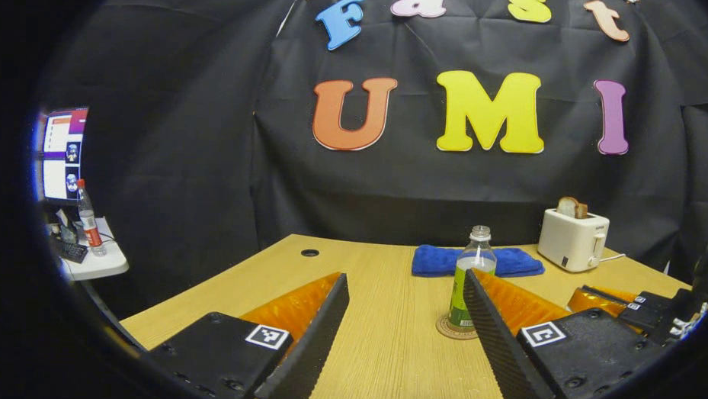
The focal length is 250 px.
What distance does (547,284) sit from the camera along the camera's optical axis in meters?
0.353

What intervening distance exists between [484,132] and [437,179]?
20.7 centimetres

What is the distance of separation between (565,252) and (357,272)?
19.45 inches

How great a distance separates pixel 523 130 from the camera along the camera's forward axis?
0.545 meters

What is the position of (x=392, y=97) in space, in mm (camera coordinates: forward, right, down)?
(683, 108, -356)

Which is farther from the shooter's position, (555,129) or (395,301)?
(555,129)

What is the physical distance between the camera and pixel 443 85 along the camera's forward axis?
2.013 feet

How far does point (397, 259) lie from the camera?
1.969ft

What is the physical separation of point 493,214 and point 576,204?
0.243m

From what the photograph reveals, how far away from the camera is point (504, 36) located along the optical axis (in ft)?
1.682

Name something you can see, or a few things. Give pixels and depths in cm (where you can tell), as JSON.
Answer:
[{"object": "wooden table", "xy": [389, 354], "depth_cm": 25.6}, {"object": "water bottle", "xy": [461, 292]}, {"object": "white toaster", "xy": [574, 241], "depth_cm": 37.0}, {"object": "folded blue towel", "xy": [442, 260], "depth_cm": 53.2}, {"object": "round coaster", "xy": [451, 333], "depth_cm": 27.8}, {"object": "monitor", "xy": [62, 154]}]

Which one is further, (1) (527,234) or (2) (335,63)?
(2) (335,63)

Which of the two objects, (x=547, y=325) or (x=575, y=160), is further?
(x=575, y=160)

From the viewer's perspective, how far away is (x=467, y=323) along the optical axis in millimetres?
269

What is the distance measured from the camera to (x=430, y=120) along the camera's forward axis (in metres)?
0.643

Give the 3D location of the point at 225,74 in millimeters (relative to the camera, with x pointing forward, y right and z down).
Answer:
(678, -492, -472)

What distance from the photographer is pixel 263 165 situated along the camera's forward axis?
2.748 ft

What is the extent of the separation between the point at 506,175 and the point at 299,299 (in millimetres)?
657
